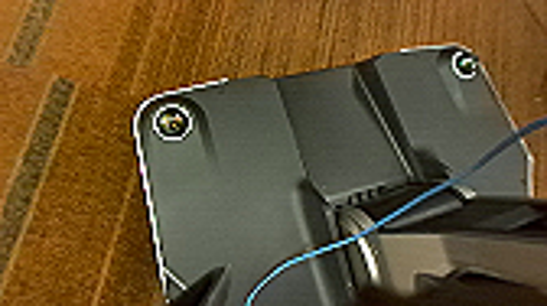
i need the depth for the wooden floor at pixel (73, 122)
I need it in millimeters.
Answer: approximately 659 millimetres
how about the point at (437, 193), is it farther than 300 millimetres from the camera
Answer: yep
Tell me how much more distant the point at (180, 30) is than the point at (63, 213). I need it in millimeters.
Answer: approximately 114 millimetres
